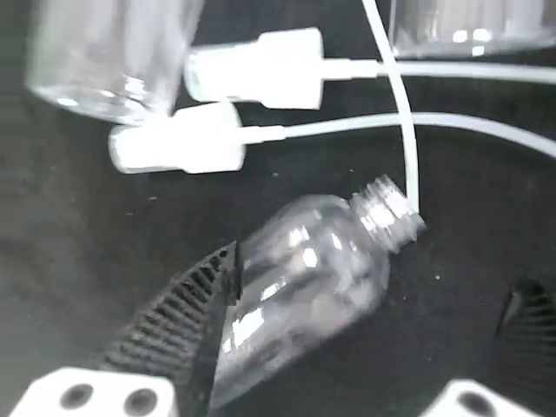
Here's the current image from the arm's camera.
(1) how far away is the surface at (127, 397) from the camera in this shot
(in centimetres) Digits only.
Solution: 7.2
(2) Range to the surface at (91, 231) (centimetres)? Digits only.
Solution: 16.5
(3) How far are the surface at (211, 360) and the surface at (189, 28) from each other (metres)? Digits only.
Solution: 0.101
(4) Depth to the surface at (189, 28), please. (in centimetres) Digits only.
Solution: 12.7
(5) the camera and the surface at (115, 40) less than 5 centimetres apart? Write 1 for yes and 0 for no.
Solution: 0
